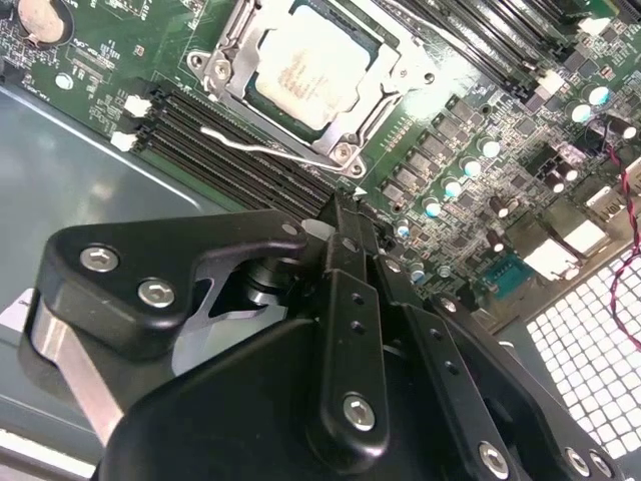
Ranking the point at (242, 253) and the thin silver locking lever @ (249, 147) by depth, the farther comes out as the thin silver locking lever @ (249, 147).
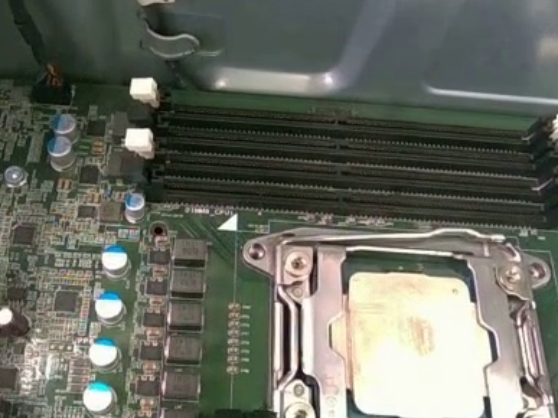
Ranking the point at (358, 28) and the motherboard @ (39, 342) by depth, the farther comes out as the point at (358, 28).
